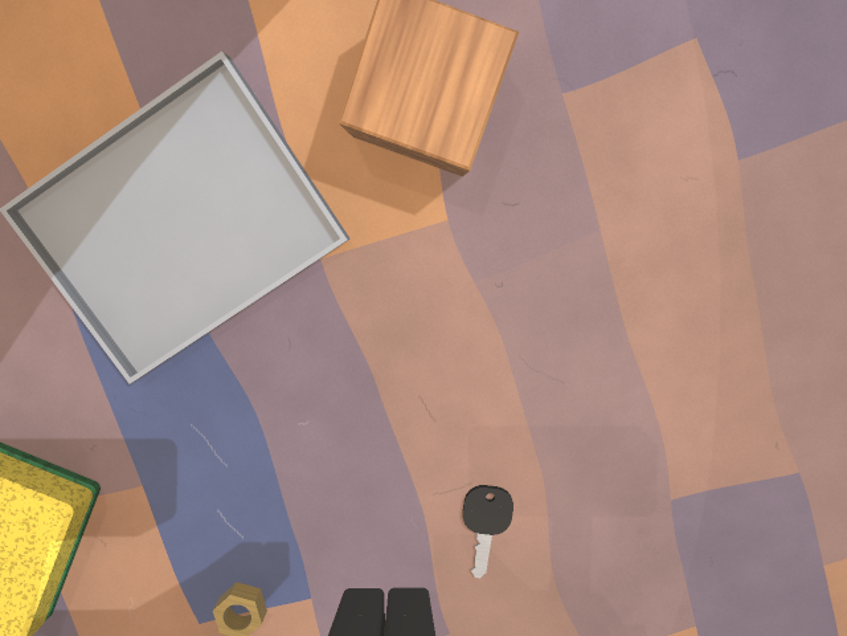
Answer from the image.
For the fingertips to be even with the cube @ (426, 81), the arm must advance 8.0 centimetres.
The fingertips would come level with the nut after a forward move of 12.8 centimetres.
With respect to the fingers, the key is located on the right.
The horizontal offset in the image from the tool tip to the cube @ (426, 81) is 1.0 centimetres to the right.
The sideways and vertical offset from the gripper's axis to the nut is 7.6 centimetres to the left and 8.4 centimetres down.
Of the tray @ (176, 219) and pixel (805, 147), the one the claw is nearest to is the tray.
